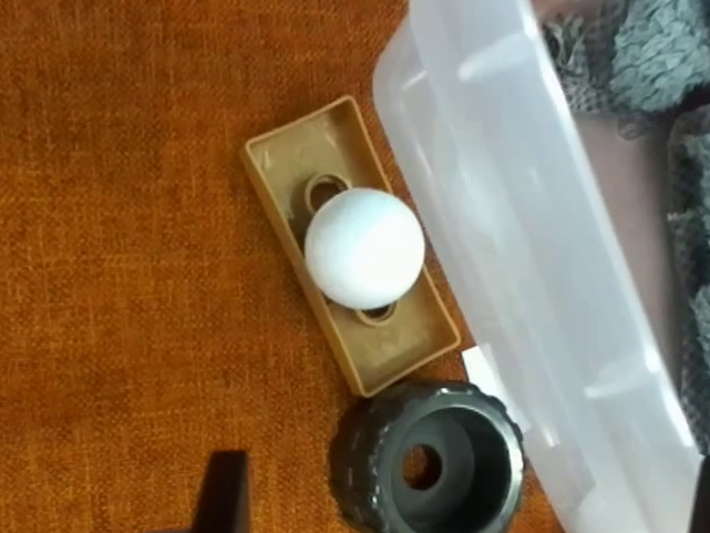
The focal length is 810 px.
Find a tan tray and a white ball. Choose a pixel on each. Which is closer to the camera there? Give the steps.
Tan tray: at (310, 159), depth: about 26.5 cm
White ball: at (364, 249), depth: about 23.7 cm
Depths: 23.7 < 26.5
Closer: white ball
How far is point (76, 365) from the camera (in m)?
0.249
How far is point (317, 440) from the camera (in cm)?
27.6
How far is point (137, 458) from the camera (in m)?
0.257
